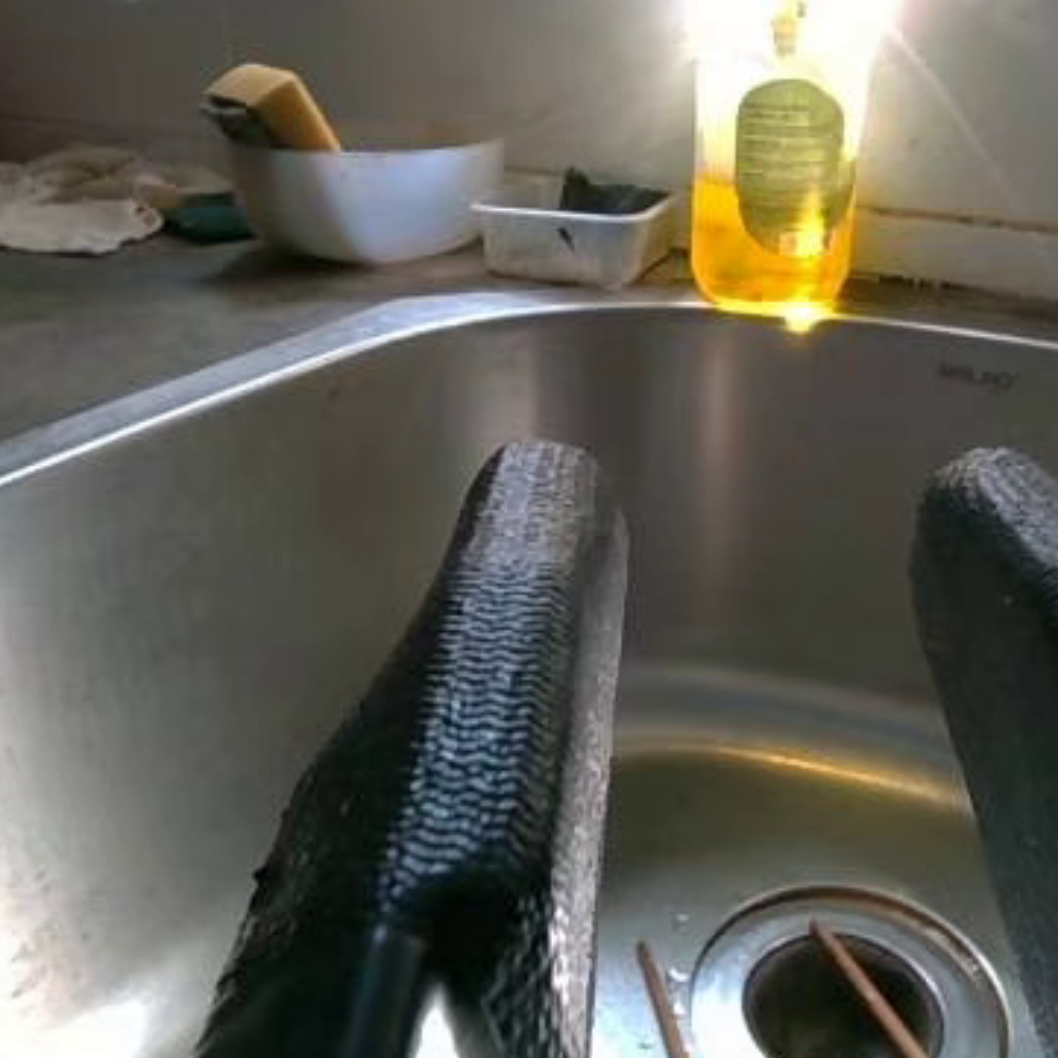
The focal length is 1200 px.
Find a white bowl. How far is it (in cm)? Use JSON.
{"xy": [359, 206], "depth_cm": 52.3}
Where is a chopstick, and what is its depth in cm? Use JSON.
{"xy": [827, 939], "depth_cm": 43.7}
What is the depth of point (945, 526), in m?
0.10
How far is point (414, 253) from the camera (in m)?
0.54
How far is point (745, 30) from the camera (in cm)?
48.3
